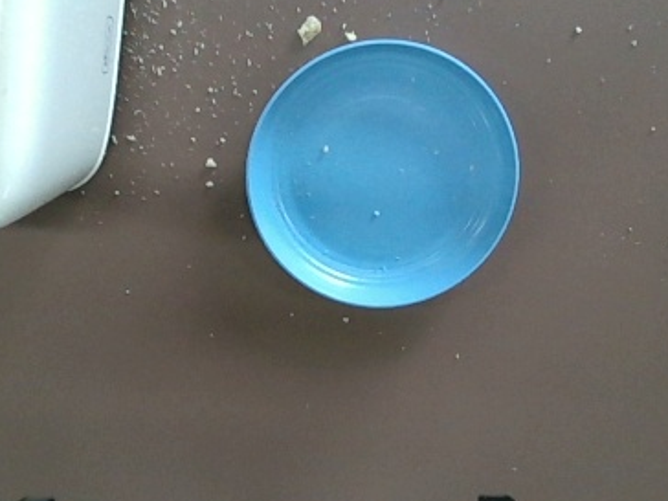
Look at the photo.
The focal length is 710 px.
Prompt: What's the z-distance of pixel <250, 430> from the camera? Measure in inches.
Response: 23.7 inches from the camera.

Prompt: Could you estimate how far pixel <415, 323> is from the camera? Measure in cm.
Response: Approximately 57.6 centimetres.

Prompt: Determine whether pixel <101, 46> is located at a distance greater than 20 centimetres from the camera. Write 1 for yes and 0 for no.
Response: 1

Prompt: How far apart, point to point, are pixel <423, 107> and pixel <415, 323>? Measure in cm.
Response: They're about 17.4 centimetres apart.

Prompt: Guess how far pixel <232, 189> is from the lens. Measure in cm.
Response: 54.0 centimetres or so.

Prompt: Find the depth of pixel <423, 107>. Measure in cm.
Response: Depth: 51.6 centimetres.

